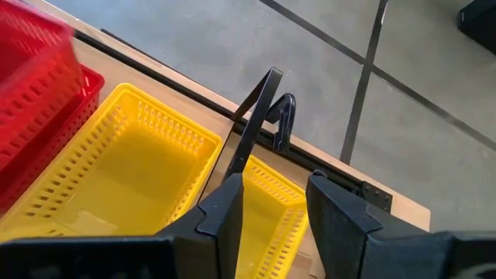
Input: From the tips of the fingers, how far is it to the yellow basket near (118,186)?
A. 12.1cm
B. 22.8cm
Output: B.
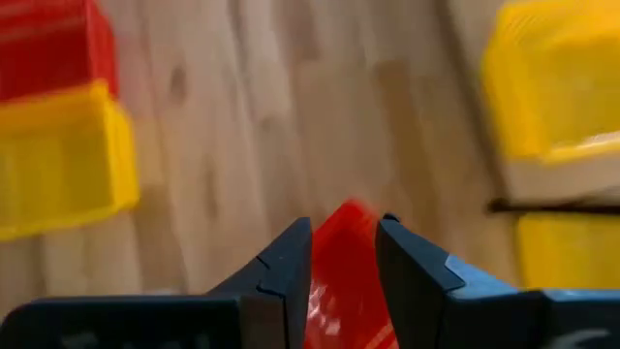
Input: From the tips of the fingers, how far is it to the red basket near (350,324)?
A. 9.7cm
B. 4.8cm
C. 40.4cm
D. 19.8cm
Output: D.
